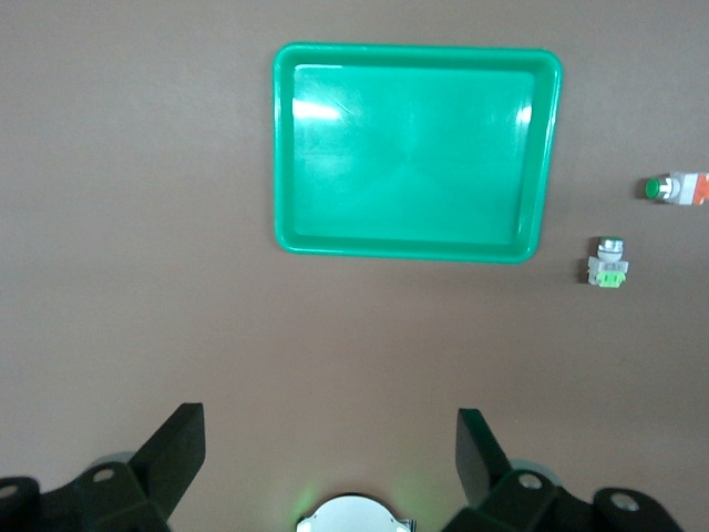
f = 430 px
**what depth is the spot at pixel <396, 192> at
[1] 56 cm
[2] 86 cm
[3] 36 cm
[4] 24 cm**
1

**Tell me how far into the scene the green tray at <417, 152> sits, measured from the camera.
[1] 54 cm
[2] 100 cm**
1

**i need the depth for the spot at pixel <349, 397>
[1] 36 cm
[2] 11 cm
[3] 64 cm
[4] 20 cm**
3

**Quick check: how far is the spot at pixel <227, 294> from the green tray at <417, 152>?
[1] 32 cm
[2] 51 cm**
1

